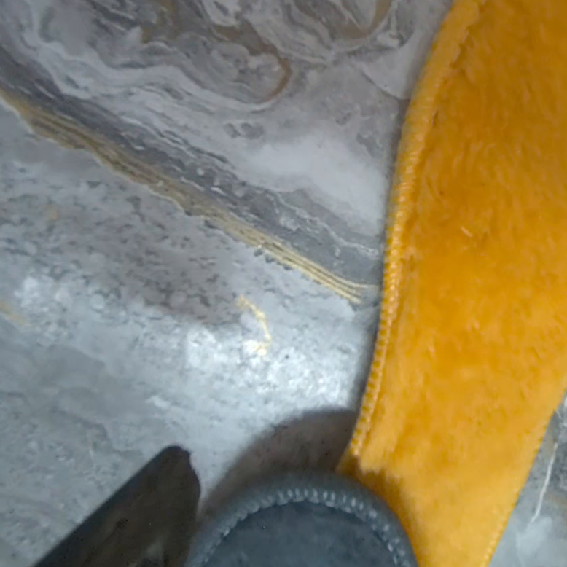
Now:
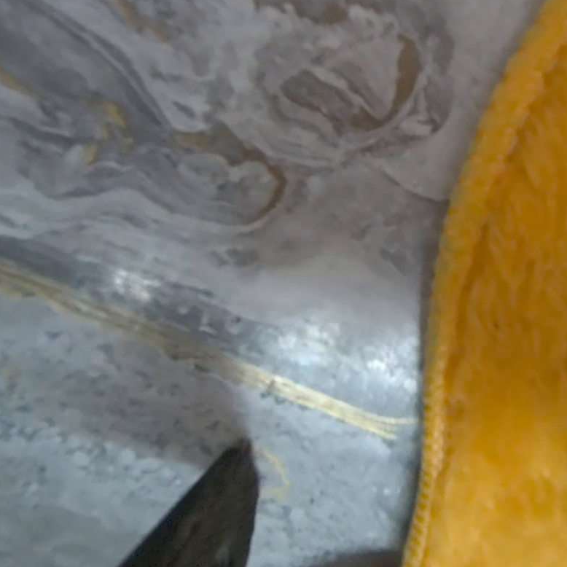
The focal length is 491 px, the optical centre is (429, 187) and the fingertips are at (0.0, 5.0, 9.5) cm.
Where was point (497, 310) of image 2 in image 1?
[442, 181]
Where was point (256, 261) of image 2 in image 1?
[262, 135]
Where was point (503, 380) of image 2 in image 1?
[445, 237]
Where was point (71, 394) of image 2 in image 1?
[99, 240]
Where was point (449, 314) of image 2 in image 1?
[406, 186]
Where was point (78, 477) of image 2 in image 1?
[93, 320]
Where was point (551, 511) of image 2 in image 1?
[479, 358]
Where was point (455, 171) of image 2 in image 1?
[415, 76]
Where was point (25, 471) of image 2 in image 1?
[48, 311]
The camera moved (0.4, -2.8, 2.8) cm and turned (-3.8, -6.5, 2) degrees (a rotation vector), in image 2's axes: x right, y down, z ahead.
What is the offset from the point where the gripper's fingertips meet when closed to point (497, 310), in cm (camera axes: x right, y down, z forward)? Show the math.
Same point in image 1: (442, 181)
Lens distortion: small
With the camera's turn undone = (442, 181) rotated by (3.8, 6.5, -2) degrees = (497, 147)
Disparity in y = 147 - 310 = -163 px
Pixels from centre = 147 - 187 = -40 px
Depth = (focal length · move down - pixels from centre · move ahead) / disparity = (491 · (-2.8) - (-40) · 2.8) / (-163) = (-1374.8 - (-112)) / (-163) = -1262.8 / (-163) = 7.7 cm
Right of the camera = (x - centre x) · depth / focal length = (497 - 429) · 7.7 / 491 = 1.1 cm
Down from the camera = (y - centre y) · depth / focal length = (310 - 187) · 7.7 / 491 = 1.9 cm
From the fingertips = (right, down, depth) - fingertips = (1.1, 1.9, 7.7) - (0.0, 5.0, 9.5) = (1.1, -3.1, -1.8) cm
Between the fingers? no
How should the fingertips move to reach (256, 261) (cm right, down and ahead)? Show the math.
Same point in image 1: (262, 135)
Lens distortion: small
With the camera's turn undone = (262, 135) rotated by (3.8, 6.5, -2) degrees = (319, 109)
Disparity in y = 109 - 261 = -152 px
Pixels from centre = 109 - 187 = -78 px
Depth = (focal length · move down - pixels from centre · move ahead) / disparity = (491 · (-2.8) - (-78) · 2.8) / (-152) = (-1374.8 - (-218.4)) / (-152) = -1156.4 / (-152) = 7.6 cm
Right of the camera = (x - centre x) · depth / focal length = (256 - 429) · 7.6 / 491 = -2.7 cm
Down from the camera = (y - centre y) · depth / focal length = (261 - 187) · 7.6 / 491 = 1.1 cm
From the fingertips = (right, down, depth) - fingertips = (-2.7, 1.1, 7.6) - (0.0, 5.0, 9.5) = (-2.7, -3.9, -1.9) cm
Between the fingers? no
